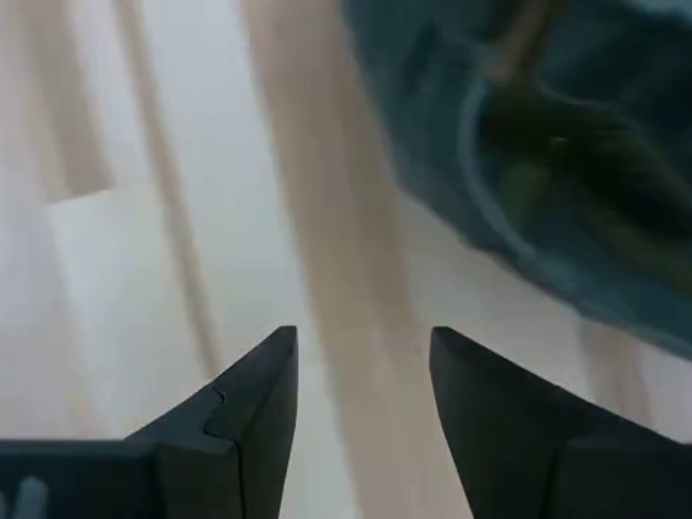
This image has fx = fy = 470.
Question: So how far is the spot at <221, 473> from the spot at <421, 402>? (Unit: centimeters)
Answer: 12.7 centimeters

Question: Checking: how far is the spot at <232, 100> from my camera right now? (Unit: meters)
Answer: 0.162 meters

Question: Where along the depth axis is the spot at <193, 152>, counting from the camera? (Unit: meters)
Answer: 0.163 meters

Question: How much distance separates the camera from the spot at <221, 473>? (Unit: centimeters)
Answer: 5.0 centimeters

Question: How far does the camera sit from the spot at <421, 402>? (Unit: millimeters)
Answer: 168 millimeters

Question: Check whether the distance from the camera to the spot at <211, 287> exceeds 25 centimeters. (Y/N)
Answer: N

